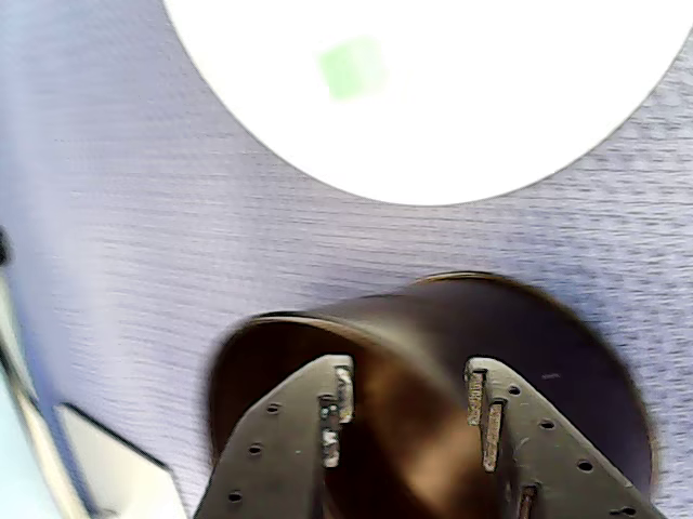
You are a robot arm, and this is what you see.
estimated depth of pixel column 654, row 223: 193 mm
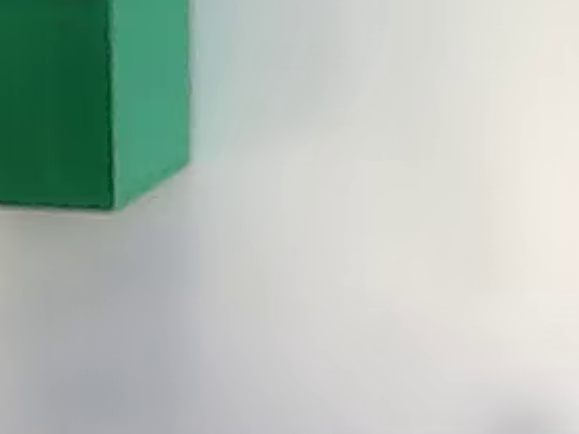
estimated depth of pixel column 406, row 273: 133 mm
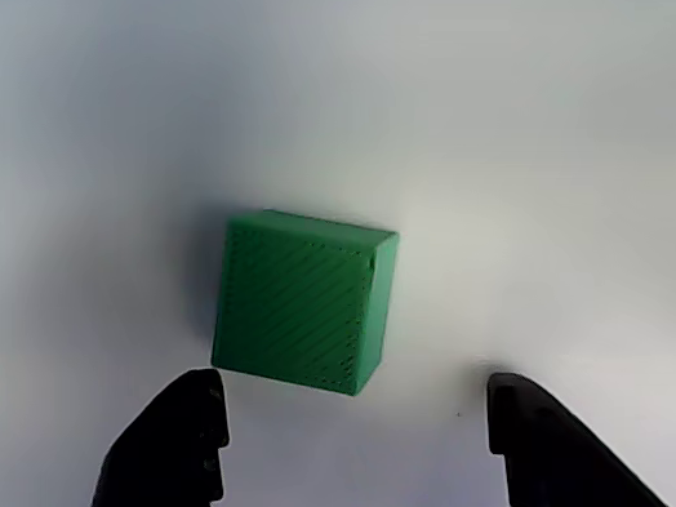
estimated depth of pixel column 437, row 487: 119 mm
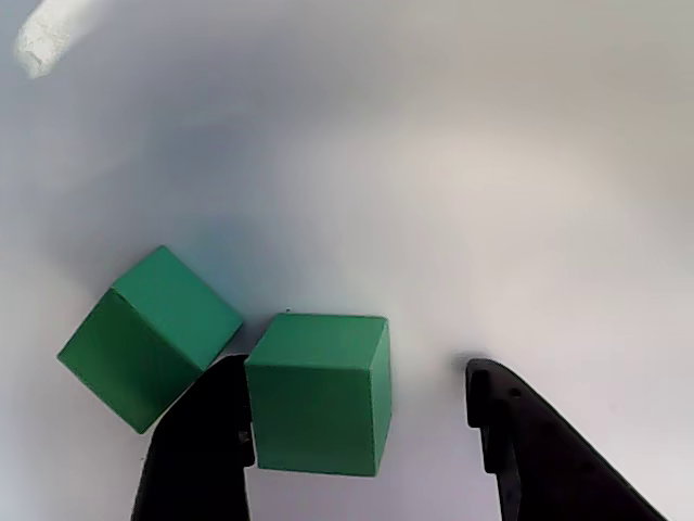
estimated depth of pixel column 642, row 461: 117 mm
